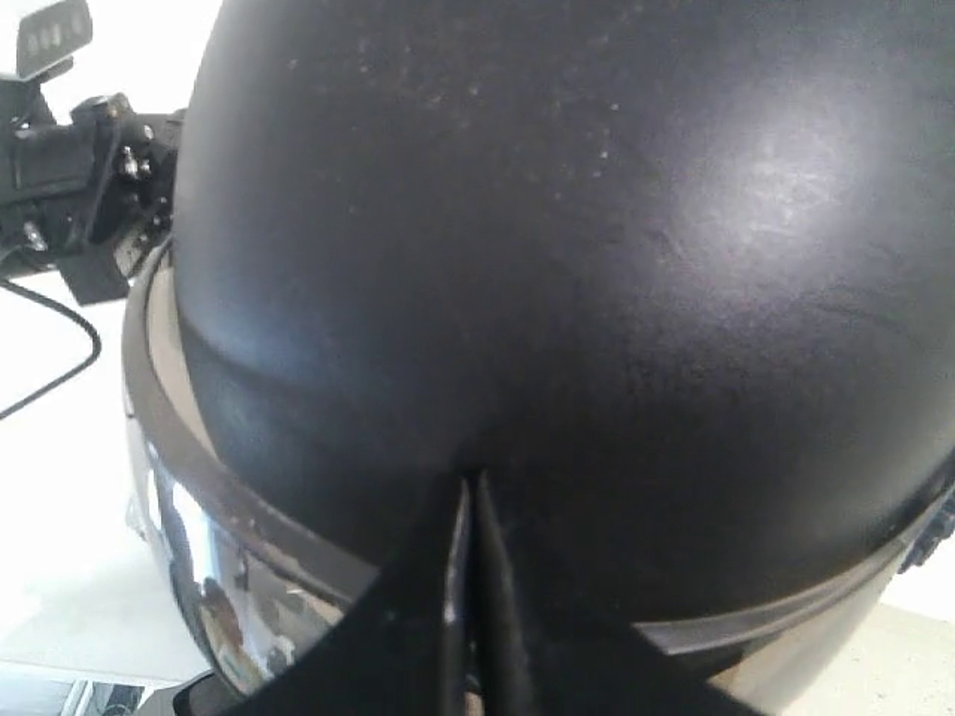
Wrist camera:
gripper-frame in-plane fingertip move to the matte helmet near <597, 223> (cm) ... right 1.9 and up 4.8
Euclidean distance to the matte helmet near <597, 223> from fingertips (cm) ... 5.2
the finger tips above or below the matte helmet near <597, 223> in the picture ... below
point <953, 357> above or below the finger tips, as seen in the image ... above
